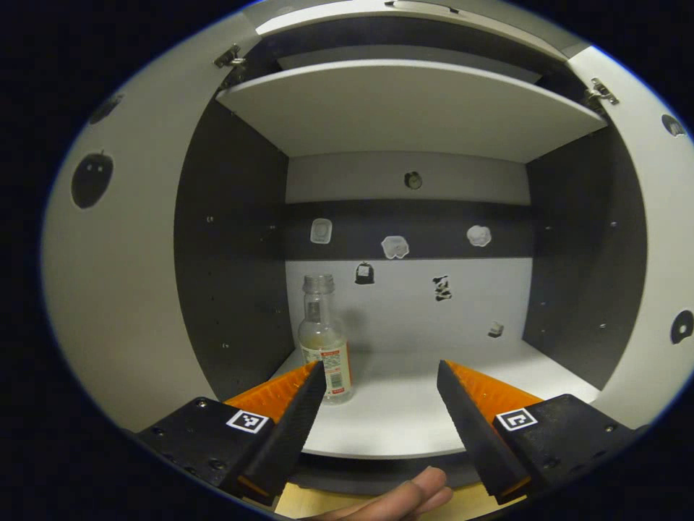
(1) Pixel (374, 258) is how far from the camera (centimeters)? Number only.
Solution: 39.3
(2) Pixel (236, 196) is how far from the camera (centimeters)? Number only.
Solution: 26.5
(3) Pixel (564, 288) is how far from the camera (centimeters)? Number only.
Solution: 24.7
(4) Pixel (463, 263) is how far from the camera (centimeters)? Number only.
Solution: 37.2
